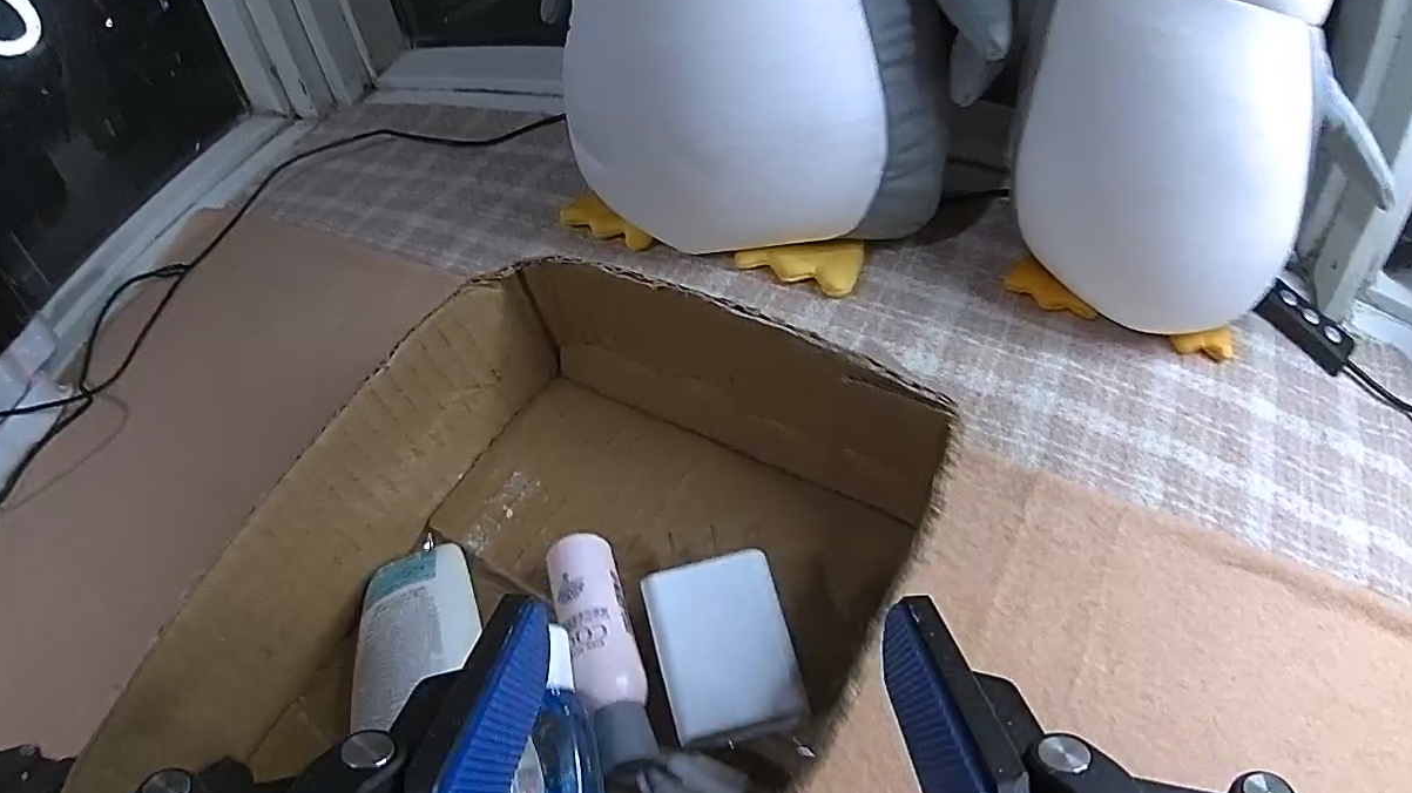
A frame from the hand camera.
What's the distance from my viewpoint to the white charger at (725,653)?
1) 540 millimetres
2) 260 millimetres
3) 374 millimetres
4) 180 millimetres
4
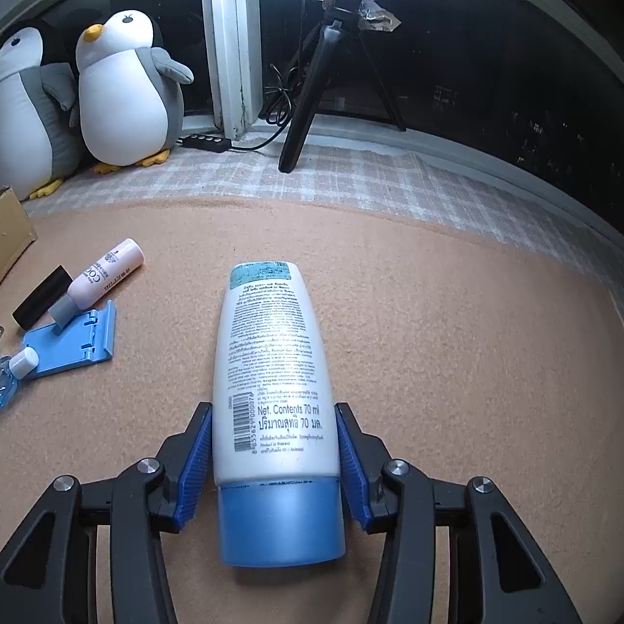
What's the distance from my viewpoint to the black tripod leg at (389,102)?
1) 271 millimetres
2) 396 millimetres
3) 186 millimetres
1
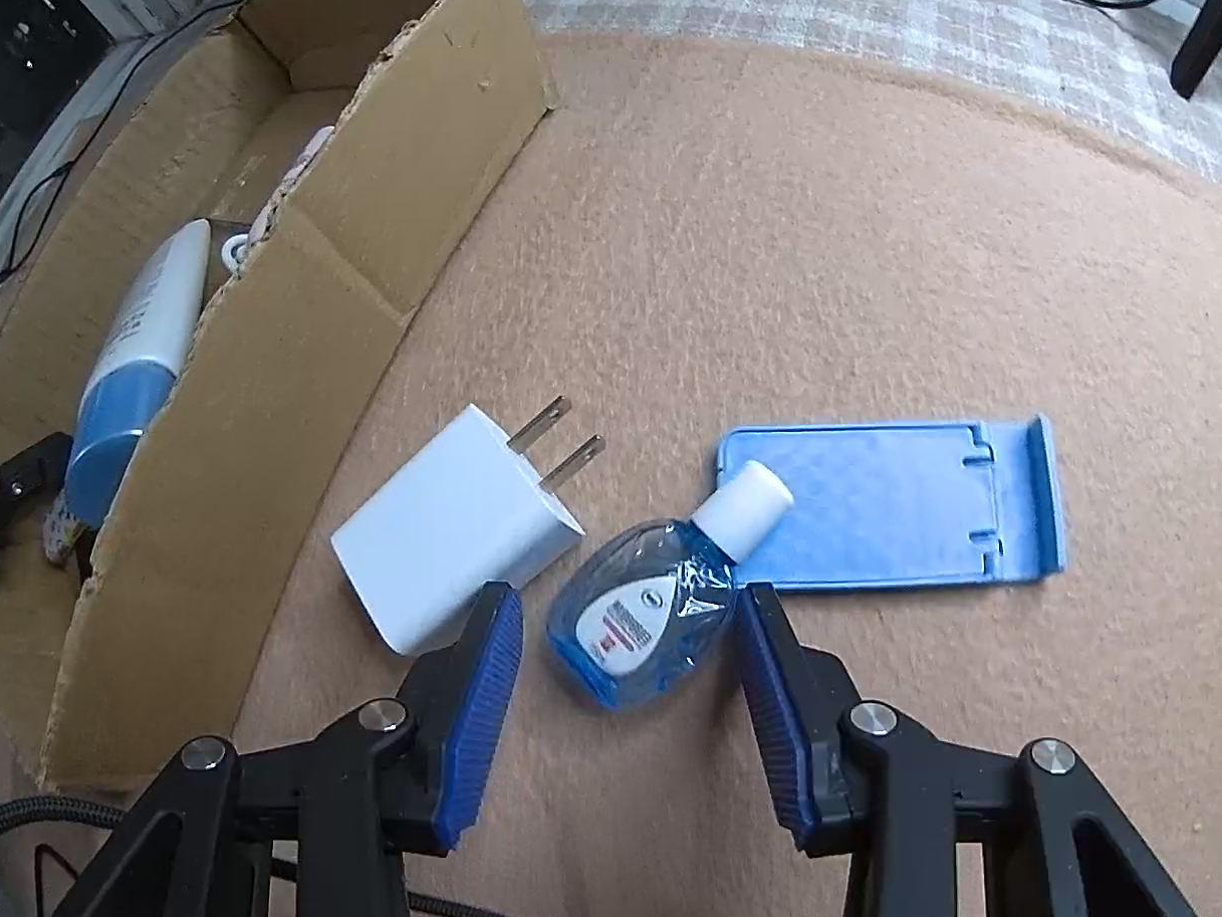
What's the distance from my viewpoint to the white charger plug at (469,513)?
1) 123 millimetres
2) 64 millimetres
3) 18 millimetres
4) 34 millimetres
1
